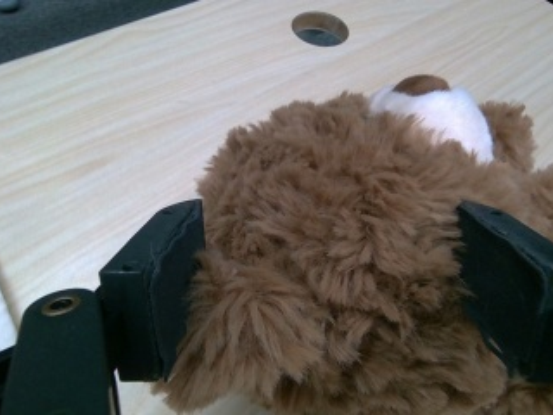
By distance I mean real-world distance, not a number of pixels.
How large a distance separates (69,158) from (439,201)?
0.719 feet

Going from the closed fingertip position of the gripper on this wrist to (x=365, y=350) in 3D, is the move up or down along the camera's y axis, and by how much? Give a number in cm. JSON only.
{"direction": "down", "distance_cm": 2.7}

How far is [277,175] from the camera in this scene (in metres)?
0.104

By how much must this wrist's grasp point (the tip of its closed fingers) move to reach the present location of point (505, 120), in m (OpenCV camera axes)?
(0.108, -0.054, 0.082)

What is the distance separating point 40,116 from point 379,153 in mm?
236

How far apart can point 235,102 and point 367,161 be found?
185 mm

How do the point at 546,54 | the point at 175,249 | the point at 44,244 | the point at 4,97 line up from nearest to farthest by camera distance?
the point at 175,249 → the point at 44,244 → the point at 4,97 → the point at 546,54

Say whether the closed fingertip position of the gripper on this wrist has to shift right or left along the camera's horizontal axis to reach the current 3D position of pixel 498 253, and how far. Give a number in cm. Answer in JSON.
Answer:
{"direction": "right", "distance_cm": 3.3}

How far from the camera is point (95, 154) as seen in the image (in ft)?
0.775

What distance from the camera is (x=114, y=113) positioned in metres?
0.255

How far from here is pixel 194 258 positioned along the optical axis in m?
0.092

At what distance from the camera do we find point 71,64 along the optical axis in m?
0.276

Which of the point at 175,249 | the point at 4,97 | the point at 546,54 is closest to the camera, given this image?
the point at 175,249

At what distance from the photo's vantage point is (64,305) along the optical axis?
6.9 cm

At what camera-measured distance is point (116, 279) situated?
0.230 feet

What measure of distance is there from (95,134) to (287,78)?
140 mm

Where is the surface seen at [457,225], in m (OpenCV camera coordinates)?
(0.046, 0.005, 0.092)

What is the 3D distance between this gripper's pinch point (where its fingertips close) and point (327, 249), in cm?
2.2

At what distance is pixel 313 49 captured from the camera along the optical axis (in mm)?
306

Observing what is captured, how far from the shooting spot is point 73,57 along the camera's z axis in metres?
0.280

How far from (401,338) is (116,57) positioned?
28.4 cm

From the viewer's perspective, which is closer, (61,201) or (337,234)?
(337,234)

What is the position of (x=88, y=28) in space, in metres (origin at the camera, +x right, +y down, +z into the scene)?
(-0.629, -0.602, 1.282)

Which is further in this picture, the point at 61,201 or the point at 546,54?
the point at 546,54

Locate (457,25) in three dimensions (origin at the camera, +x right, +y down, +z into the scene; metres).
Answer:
(0.169, -0.171, 0.342)

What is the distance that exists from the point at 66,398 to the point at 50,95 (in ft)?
0.865
